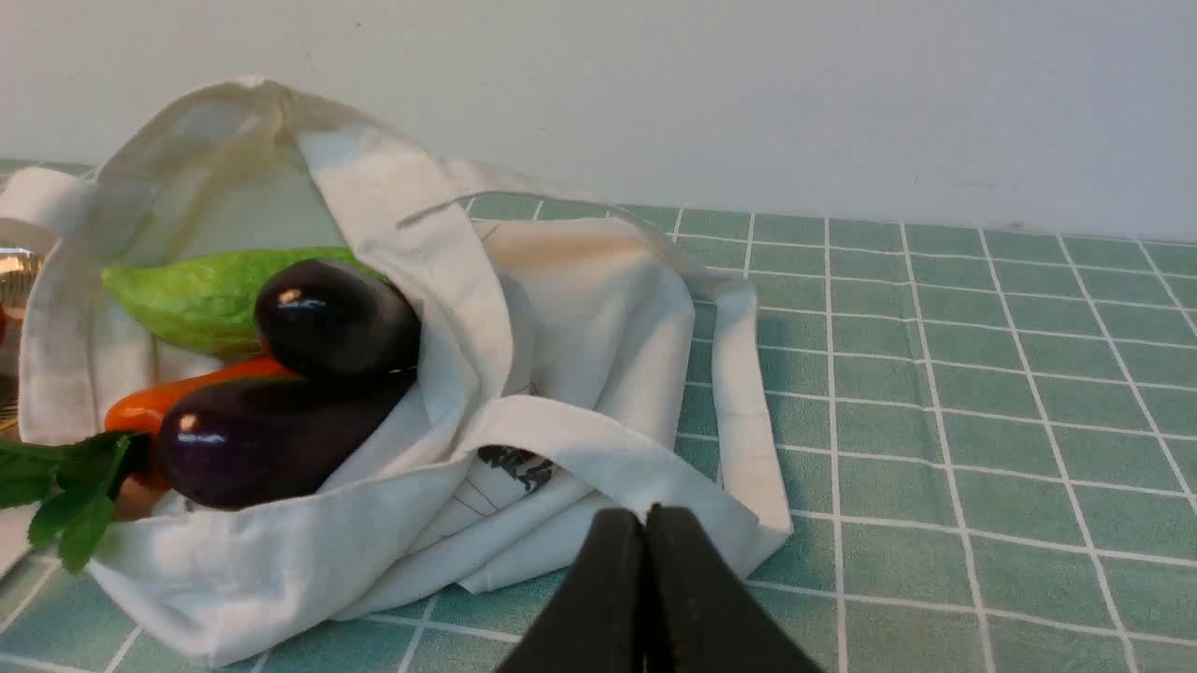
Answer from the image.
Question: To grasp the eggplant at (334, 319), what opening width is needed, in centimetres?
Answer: 4.1 centimetres

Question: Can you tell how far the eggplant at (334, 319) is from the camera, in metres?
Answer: 0.282 metres

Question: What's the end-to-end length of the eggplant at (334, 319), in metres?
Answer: 0.062 metres

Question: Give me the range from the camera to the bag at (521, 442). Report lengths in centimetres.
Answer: 27.1 centimetres

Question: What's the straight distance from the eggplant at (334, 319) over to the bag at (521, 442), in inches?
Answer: 3.0 inches

